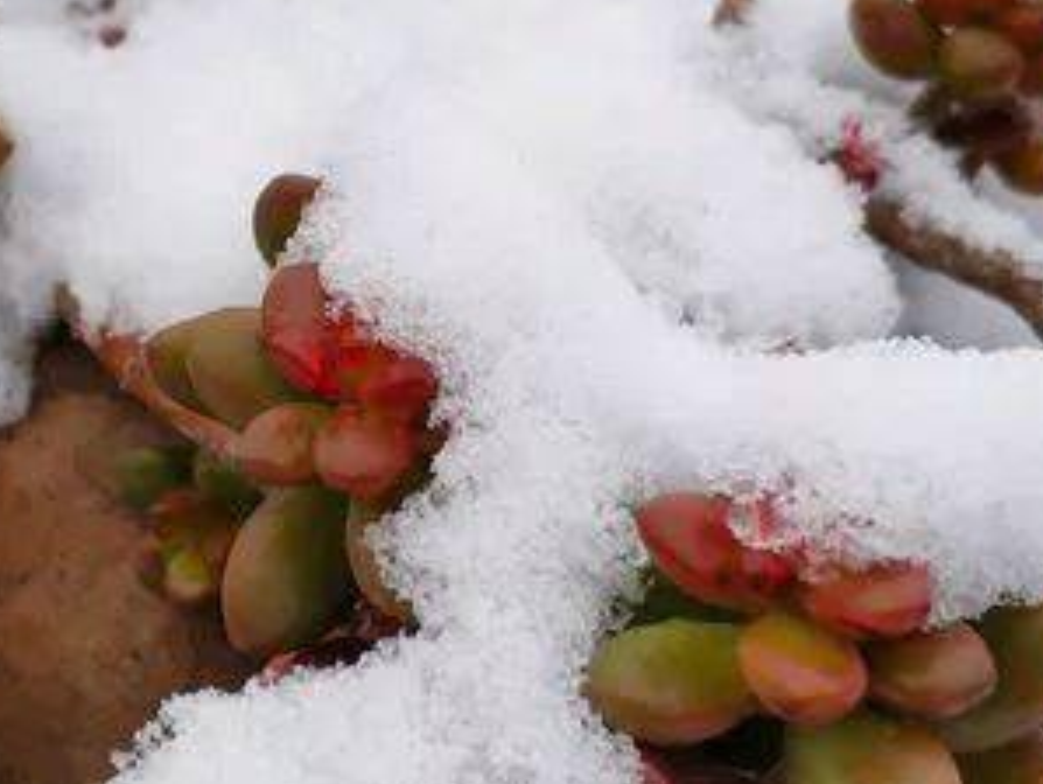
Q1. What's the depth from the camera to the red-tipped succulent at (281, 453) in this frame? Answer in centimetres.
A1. 34.6 cm

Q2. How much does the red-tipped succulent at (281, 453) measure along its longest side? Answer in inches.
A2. 2.2 in

